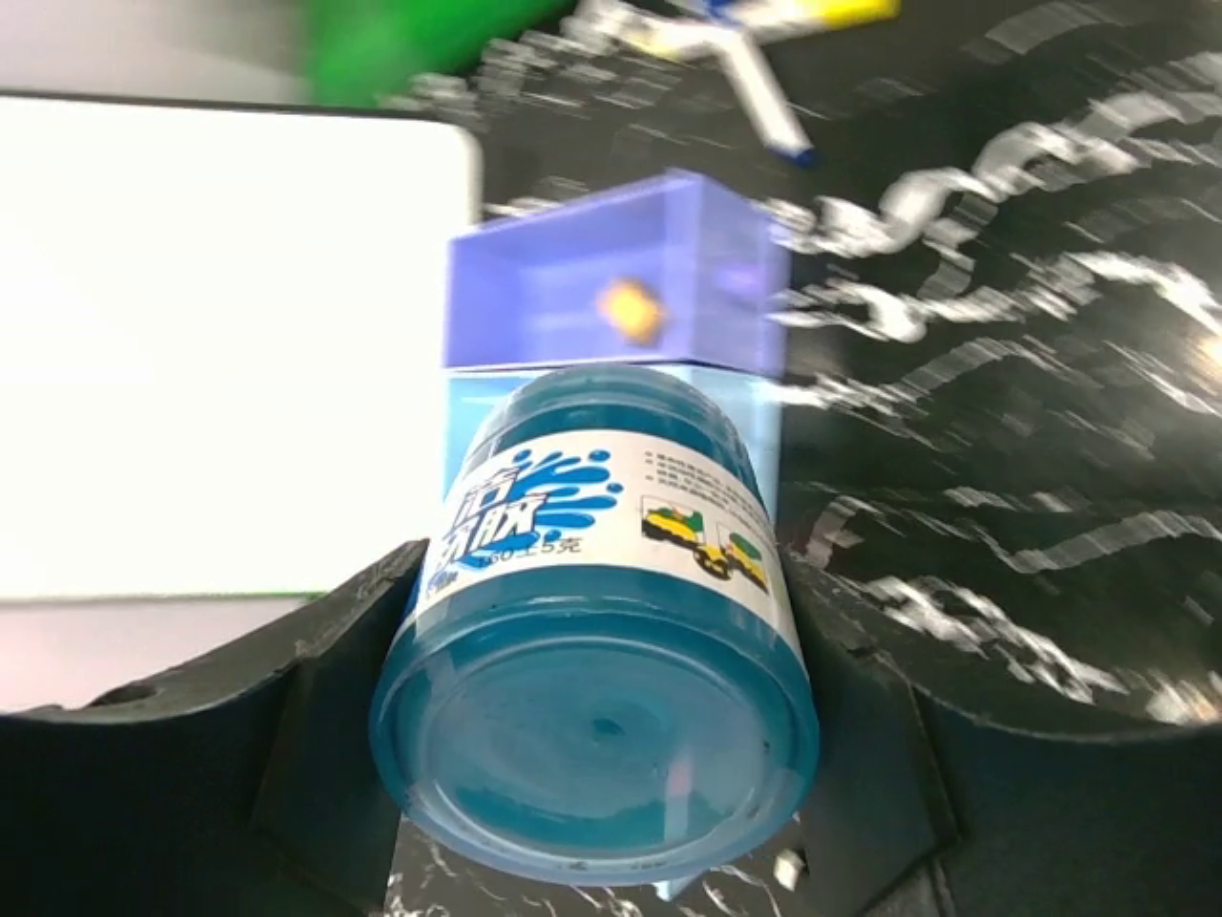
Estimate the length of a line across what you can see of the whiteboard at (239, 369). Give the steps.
True size: about 29.1 cm
Edges: (239, 113), (239, 593)
Size in the image = 593 - 113 = 480 px
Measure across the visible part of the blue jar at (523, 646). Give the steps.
True size: about 5.7 cm
Edges: (380, 681), (783, 585)
Size in the image = sqrt((783 - 380)^2 + (681 - 585)^2) = 414 px
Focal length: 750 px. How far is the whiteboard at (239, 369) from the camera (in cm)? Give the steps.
Distance = focal length * true size / size in the image = 750 * 29.1 / 480 = 45.5 cm
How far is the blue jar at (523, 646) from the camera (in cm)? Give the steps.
Distance = focal length * true size / size in the image = 750 * 5.7 / 414 = 10.3 cm
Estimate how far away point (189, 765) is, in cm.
5.9
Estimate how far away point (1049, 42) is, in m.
0.280
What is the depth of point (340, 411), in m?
0.457
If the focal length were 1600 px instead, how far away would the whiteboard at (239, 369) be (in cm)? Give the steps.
Distance = focal length * true size / size in the image = 1600 * 29.1 / 480 = 97.0 cm
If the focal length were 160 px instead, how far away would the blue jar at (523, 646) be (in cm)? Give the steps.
Distance = focal length * true size / size in the image = 160 * 5.7 / 414 = 2.2 cm
